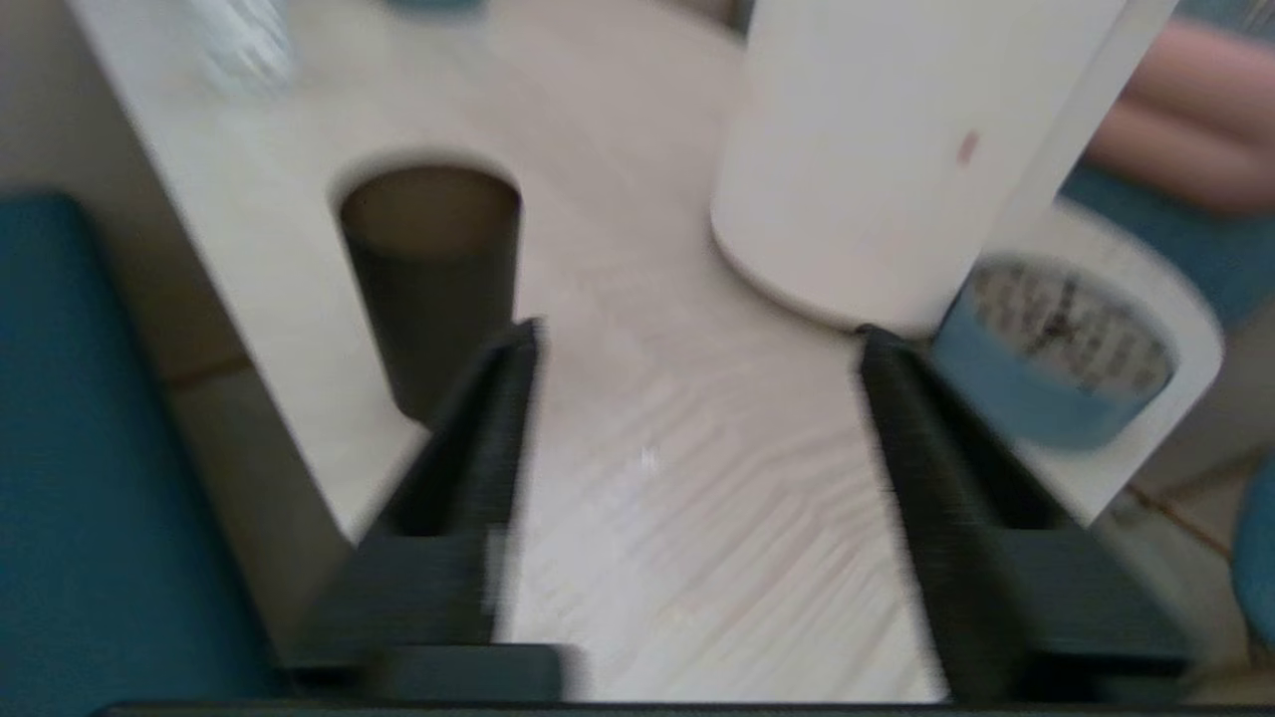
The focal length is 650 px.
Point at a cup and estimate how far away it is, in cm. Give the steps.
Location: (431, 280)
Opposite edges: (367, 311), (515, 266)
Span in pixels = √((515 - 367)² + (311 - 266)²) = 155 px
Real span ≈ 6.5 cm
Distance from the camera = focal length · real span / span in pixels = 650 · 6.5 / 155 = 27.3 cm
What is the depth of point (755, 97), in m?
0.384
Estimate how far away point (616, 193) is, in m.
0.532
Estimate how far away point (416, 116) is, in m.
0.592
